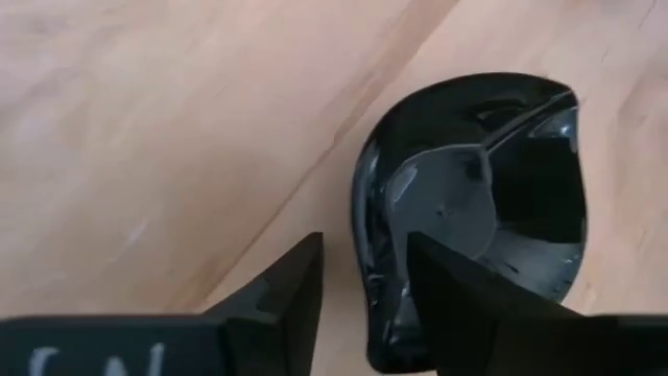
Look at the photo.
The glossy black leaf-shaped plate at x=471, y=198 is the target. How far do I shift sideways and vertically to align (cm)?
3.0 cm right and 1.9 cm up
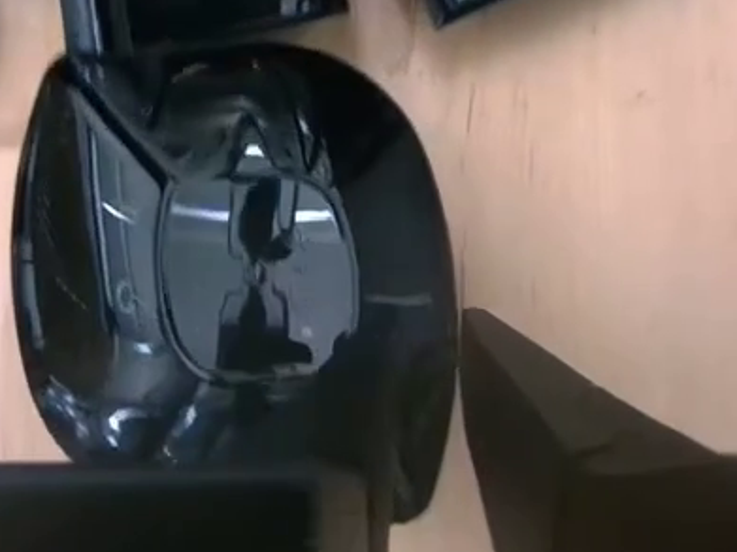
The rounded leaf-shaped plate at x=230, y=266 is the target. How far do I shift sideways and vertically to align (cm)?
3.5 cm left and 1.3 cm up
